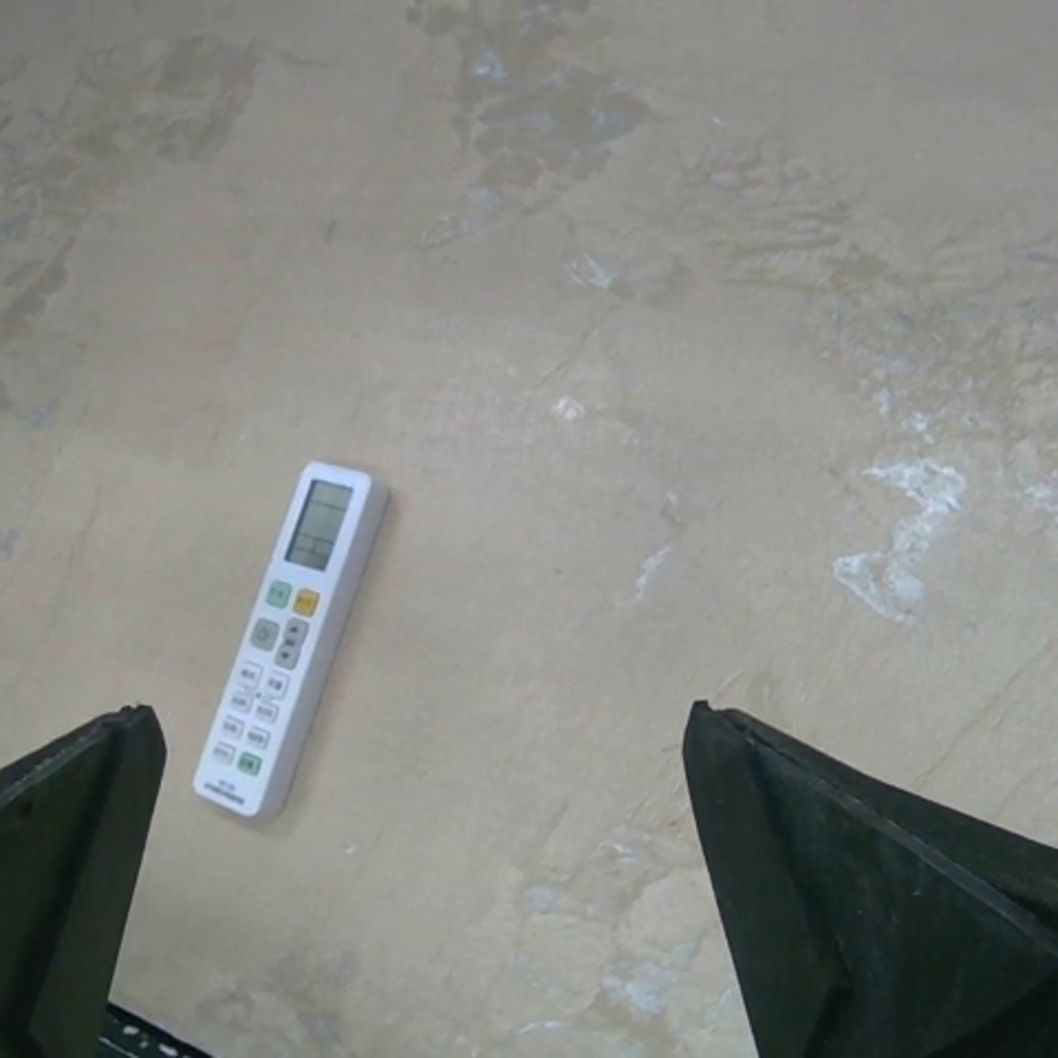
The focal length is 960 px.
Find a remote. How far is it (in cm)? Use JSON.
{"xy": [336, 512], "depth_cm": 40.6}
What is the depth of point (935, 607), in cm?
32.8
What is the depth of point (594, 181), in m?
0.423
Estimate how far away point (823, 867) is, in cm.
9.6
